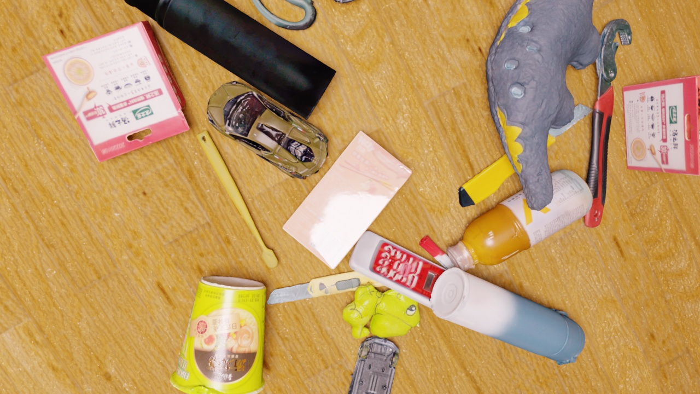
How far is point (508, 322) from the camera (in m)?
0.605
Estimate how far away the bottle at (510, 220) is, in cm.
64.2
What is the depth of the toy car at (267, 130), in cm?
60.9
